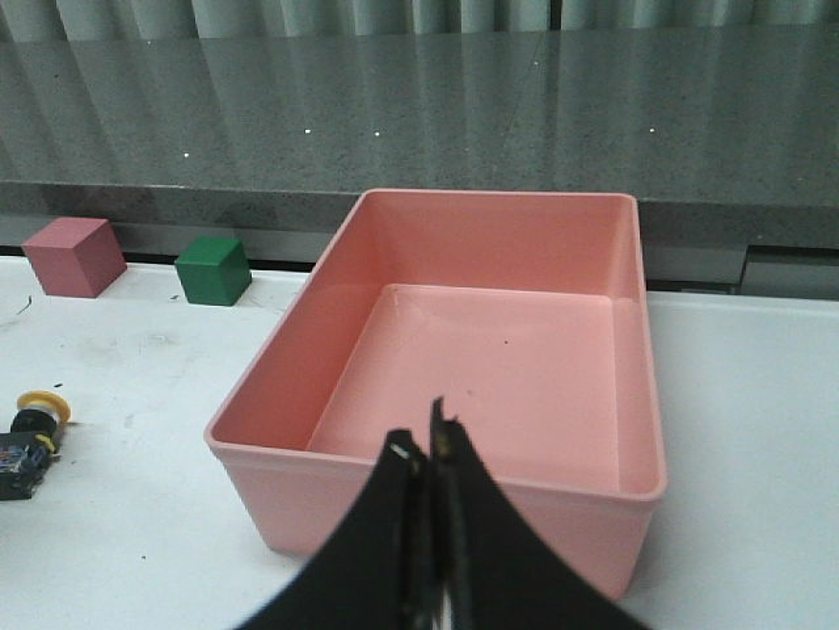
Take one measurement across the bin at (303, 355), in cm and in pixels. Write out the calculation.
Physical span ≈ 23.6 cm
Edge pixels: (262, 349), (657, 401)
Span in pixels = √((657 − 262)² + (401 − 349)²) = 398 px
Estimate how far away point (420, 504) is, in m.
0.09
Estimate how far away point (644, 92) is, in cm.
78.1
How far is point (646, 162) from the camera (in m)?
0.62
